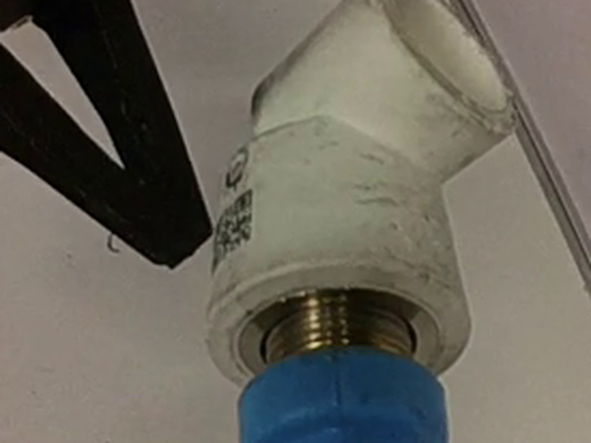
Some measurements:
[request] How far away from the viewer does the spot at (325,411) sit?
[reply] 8.3 cm
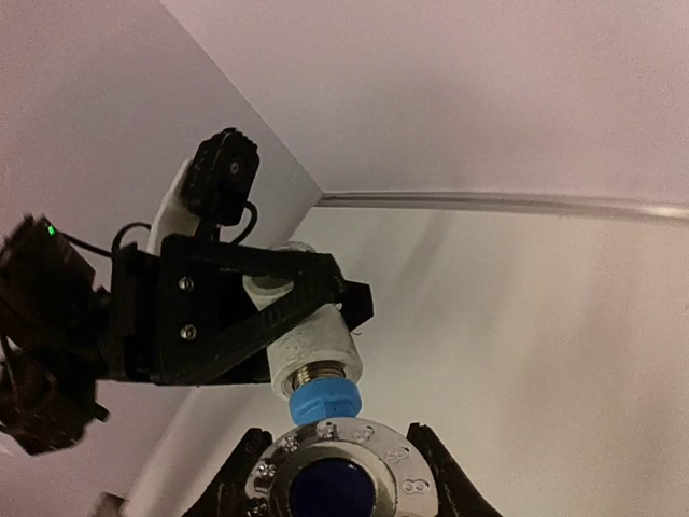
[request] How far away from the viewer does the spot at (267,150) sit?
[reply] 67.5 cm
